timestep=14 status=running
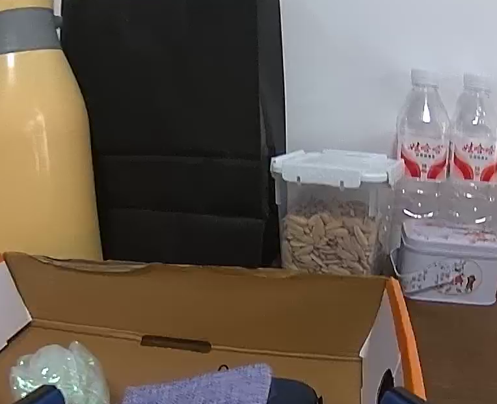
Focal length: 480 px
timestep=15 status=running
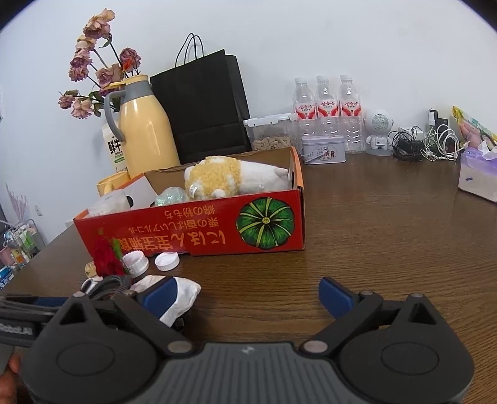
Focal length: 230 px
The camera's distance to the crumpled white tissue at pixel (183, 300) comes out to 14.6cm.
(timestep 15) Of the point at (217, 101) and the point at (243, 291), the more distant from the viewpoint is the point at (217, 101).
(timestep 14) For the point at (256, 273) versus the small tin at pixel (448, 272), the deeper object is the small tin at pixel (448, 272).
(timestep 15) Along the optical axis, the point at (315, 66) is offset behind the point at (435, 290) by 36.8cm.
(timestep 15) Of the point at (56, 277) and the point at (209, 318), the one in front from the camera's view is the point at (209, 318).
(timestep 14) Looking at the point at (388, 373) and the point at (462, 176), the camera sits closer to the point at (388, 373).
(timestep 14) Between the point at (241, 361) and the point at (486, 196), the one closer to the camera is the point at (241, 361).
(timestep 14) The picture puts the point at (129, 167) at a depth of 54.0cm.
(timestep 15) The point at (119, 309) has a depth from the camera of 7.3cm.
